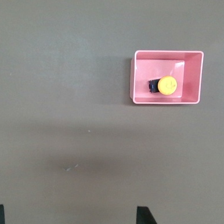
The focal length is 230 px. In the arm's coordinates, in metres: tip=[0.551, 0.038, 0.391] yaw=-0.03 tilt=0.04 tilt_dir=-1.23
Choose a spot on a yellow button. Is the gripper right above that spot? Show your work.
Yellow button: at (168, 85)
Where the gripper would land: (78, 129)
Error right in the image ≈ 0.185 m
Error up in the image ≈ 0.103 m
Image right, in the arm's axes = (cos(yaw), sin(yaw)) = (cos(-0.03), sin(-0.03)) = (1.000, -0.030)
Image up, in the arm's axes = (-sin(yaw), cos(yaw)) = (0.030, 1.000)
Move = error right × image right + error up × image up = 0.185 × (1.000, -0.030) + 0.103 × (0.030, 1.000) = (0.188, 0.097) m
New position = tip + move = (0.551, 0.038) + (0.188, 0.097) = (0.739, 0.135) m
Length of the move = √(0.188² + 0.097²) = 0.212 m
Lined up (within 0.02 m)? 0.212 ≥ 0.02, so no
